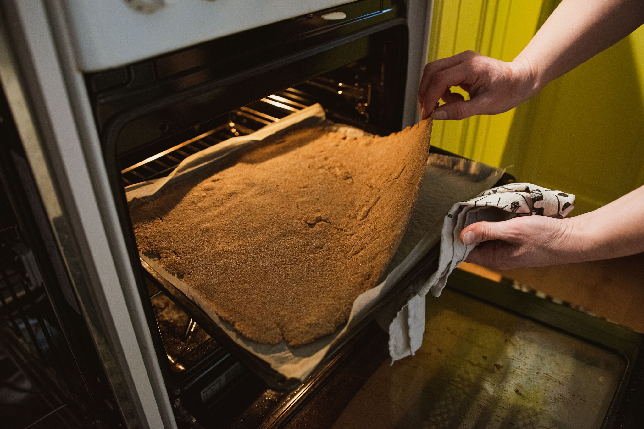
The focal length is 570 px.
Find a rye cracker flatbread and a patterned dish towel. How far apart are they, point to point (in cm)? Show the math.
Rye cracker flatbread: at (290, 228), depth ≈ 67.5 cm
Patterned dish towel: at (491, 211), depth ≈ 65.4 cm
Difference in the image plane ≈ 23.2 cm
Depth difference = 67.5 - 65.4 = 2.1 cm
Straight-line distance = √(difference in the image plane² + depth difference²) = √(23.2² + 2.1²) = 23.3 cm
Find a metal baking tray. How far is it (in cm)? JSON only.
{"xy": [261, 364], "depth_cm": 52.1}
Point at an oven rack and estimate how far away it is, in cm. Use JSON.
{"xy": [248, 123], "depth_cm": 93.2}
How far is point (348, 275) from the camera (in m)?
0.605
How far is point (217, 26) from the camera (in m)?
0.484
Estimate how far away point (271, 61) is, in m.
0.550
